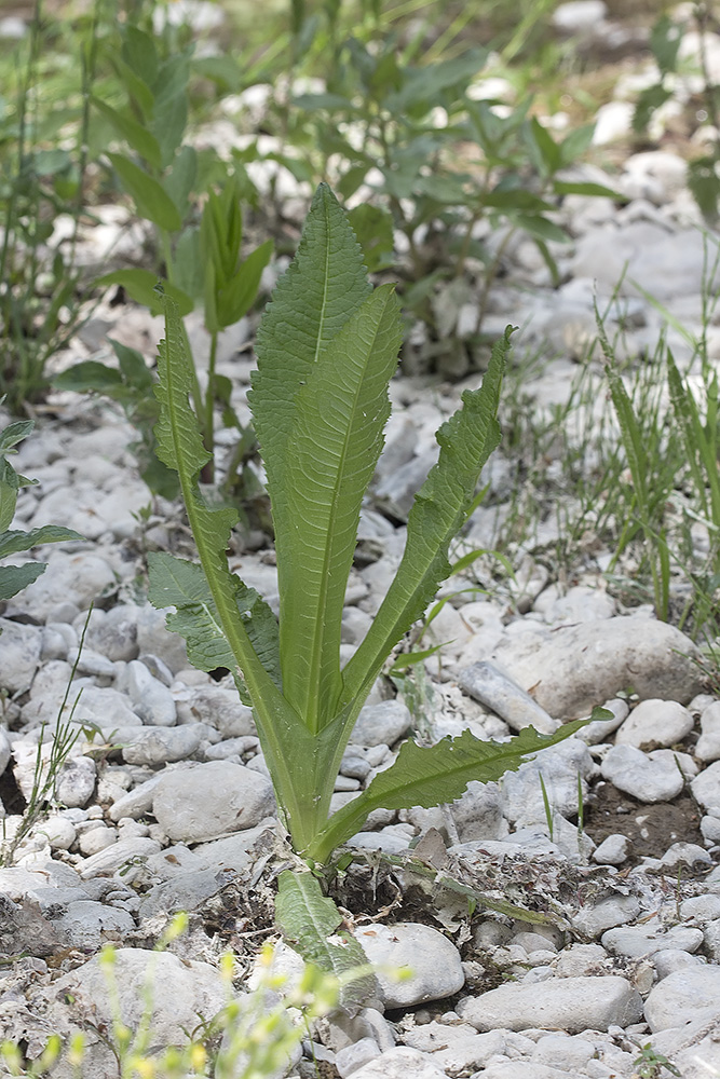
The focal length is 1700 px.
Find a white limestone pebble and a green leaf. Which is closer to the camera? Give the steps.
White limestone pebble: at (602, 664), depth ≈ 93.1 cm
Green leaf: at (225, 582), depth ≈ 74.1 cm
Comparison: 74.1 < 93.1
Closer to the camera: green leaf
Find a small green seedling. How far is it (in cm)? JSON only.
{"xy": [321, 541], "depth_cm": 73.9}
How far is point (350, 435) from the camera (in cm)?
72.1
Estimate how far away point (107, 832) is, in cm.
81.5
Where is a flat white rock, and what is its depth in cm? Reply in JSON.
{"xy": [555, 1005], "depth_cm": 70.6}
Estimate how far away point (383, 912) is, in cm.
75.0
